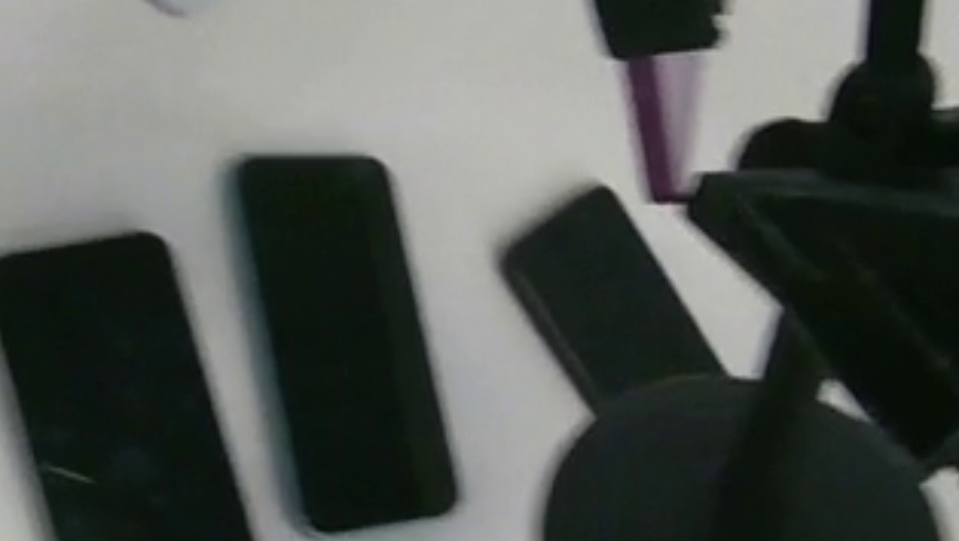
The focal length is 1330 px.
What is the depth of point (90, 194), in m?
0.47
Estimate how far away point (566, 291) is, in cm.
55.2
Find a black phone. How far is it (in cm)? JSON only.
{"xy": [151, 527], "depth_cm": 44.5}
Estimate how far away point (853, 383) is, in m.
0.28
